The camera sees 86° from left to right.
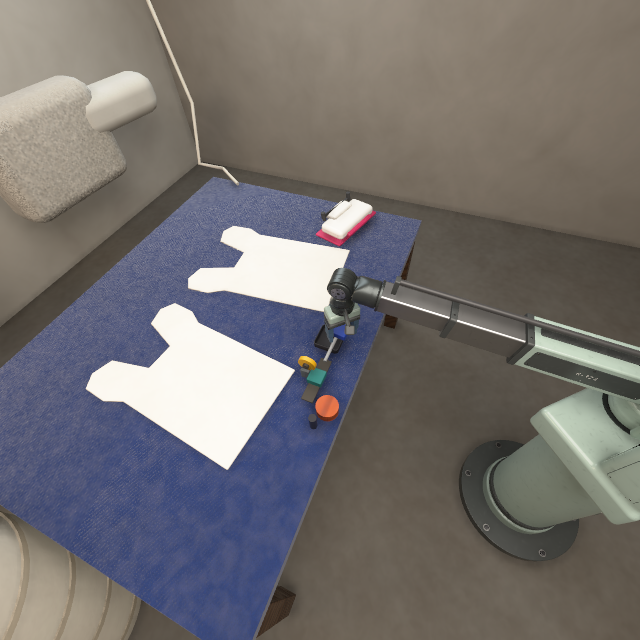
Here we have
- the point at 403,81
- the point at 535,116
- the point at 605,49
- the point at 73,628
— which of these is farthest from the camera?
the point at 403,81

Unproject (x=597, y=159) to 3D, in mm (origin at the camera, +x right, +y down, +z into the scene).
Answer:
(1774, -1026, 2170)

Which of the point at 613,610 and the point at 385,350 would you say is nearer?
the point at 613,610

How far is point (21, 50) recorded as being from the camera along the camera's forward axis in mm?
1972

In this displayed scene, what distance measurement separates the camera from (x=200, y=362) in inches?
45.90

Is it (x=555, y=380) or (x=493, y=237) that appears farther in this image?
(x=493, y=237)

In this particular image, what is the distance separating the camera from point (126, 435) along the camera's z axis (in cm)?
103.0

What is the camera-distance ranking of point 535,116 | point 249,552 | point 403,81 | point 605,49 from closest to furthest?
point 249,552, point 605,49, point 535,116, point 403,81

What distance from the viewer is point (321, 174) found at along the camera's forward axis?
10.058 feet

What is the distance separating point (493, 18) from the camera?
1.883 meters

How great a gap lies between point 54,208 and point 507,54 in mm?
2740

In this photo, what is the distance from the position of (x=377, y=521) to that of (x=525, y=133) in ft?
8.142

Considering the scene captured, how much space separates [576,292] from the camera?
2237 millimetres

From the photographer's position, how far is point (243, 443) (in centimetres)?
99.1

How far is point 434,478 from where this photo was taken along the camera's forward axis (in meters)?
1.596

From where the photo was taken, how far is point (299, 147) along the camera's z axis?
2952 millimetres

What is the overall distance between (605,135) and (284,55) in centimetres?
217.8

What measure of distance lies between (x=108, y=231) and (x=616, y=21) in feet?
11.518

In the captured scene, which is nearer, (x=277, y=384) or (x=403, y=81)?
(x=277, y=384)

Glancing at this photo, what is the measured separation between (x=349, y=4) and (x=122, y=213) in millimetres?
2266

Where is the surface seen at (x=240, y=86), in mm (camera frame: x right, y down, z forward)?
(-645, -1896, 2756)

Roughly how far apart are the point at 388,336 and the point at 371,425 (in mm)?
577

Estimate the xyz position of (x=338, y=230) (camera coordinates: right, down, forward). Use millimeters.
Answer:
(81, -392, 1486)
